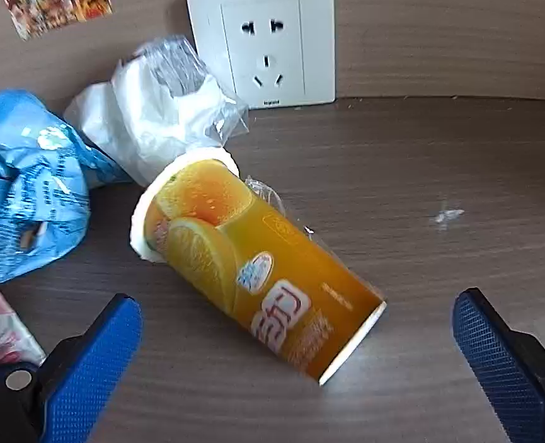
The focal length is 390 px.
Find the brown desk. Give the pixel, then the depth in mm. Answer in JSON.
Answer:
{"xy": [424, 439], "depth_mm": 117}

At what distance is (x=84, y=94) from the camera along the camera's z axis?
20.6cm

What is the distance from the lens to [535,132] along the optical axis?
0.697 feet

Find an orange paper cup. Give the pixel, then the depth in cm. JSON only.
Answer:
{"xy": [258, 264], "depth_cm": 12.5}

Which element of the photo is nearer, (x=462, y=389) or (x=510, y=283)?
(x=462, y=389)

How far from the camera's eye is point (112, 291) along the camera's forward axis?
174mm

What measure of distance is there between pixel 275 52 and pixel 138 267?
14.7 cm

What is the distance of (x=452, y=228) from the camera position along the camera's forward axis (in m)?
0.17

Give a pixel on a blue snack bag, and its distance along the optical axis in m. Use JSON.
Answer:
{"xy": [24, 186], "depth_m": 0.147}

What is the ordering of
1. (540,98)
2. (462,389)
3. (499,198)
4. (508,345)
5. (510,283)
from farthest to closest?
(540,98) > (499,198) > (510,283) > (462,389) > (508,345)

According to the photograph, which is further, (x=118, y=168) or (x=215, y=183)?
(x=118, y=168)

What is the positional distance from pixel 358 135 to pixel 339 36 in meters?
0.06

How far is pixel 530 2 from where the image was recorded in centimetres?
17.7

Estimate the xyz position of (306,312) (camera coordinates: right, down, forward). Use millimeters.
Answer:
(10, 28, 118)

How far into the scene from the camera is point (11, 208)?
14.1cm

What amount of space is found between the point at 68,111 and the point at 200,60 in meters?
0.09

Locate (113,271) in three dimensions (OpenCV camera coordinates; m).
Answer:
(-0.079, 0.026, 0.181)

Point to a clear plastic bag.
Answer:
(160, 110)

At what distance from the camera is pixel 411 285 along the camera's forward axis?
0.524 feet

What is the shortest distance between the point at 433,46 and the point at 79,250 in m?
0.24

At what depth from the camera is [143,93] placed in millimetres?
194
